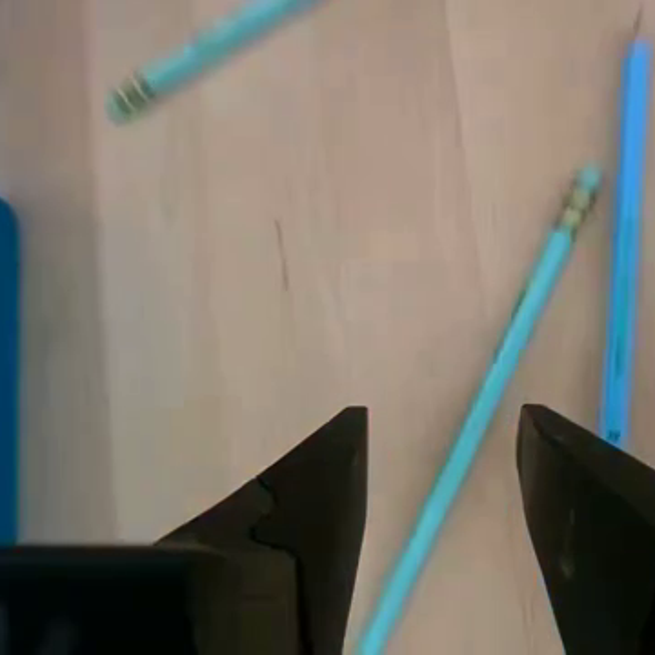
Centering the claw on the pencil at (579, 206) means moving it 4.7 centimeters right and 3.0 centimeters up.
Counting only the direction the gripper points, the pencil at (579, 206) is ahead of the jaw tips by 8.6 centimeters.
